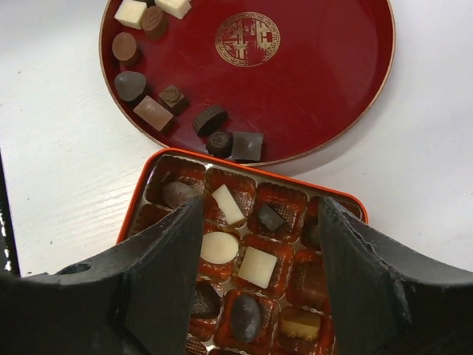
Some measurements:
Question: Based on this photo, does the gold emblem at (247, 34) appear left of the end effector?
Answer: yes

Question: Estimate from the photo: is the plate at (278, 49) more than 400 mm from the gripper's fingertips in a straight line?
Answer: no

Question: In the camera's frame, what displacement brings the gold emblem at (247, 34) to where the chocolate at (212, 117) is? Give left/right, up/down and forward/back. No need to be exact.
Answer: left by 30 mm, then down by 97 mm, then back by 53 mm

